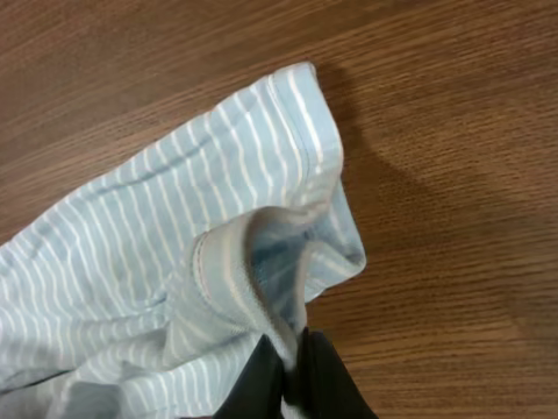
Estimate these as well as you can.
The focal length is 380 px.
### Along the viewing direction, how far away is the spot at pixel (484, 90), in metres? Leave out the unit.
0.148

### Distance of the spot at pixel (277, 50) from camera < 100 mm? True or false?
false

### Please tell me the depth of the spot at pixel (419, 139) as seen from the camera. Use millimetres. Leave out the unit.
158

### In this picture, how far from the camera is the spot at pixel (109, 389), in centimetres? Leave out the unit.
22.2

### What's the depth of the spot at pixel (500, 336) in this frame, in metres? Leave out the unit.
0.151

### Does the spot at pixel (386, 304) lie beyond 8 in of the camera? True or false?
false

